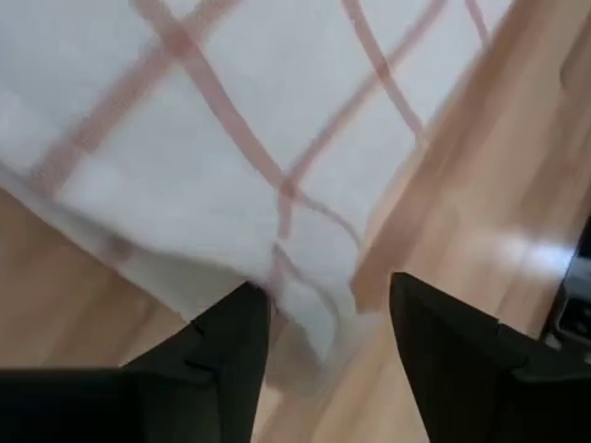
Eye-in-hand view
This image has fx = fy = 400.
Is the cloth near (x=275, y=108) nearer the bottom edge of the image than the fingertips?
No.
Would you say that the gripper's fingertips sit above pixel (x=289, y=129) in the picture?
No.
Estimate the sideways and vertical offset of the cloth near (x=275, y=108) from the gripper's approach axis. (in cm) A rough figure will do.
Left 2 centimeters; up 5 centimeters.
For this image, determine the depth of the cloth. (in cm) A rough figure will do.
13 centimeters.
